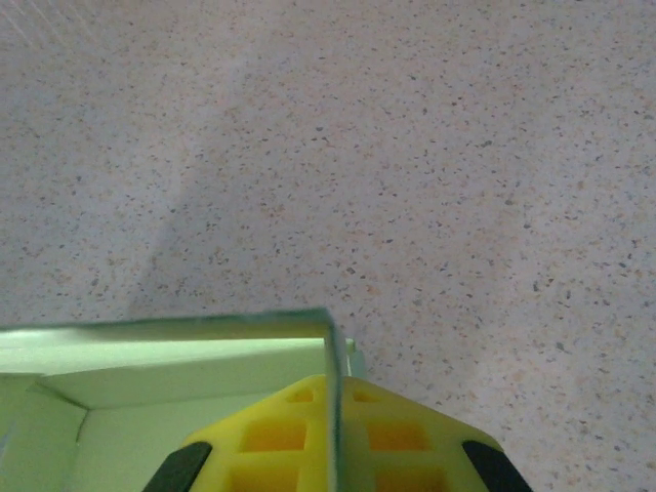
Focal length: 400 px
Q: Tell me the distance from the viewpoint to the spot at x=98, y=125.
A: Approximately 29.7 cm.
Q: The spot at x=118, y=201 or the spot at x=393, y=23: which one is nearer the camera?
A: The spot at x=118, y=201, by the look of it.
Q: What's the z-distance of the spot at x=252, y=173 from the camera?
A: It's about 26.3 cm away.
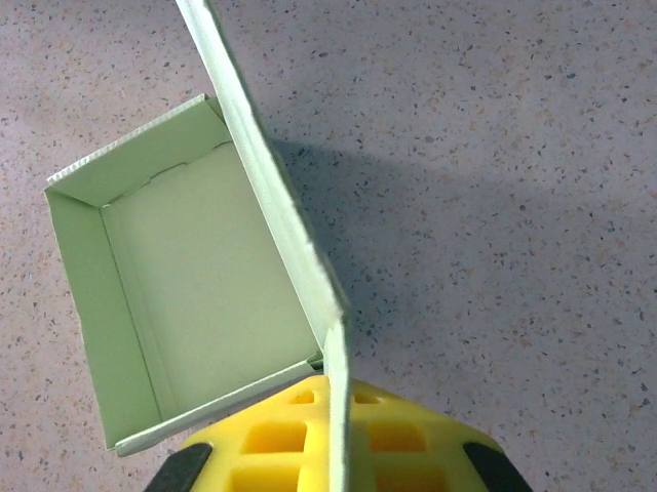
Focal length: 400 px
Q: Tell me the distance from the viewpoint to the spot at x=120, y=174.
A: Approximately 23.4 cm.
Q: What's the z-distance of the spot at x=449, y=378 from the camera?
A: It's about 20.6 cm away.
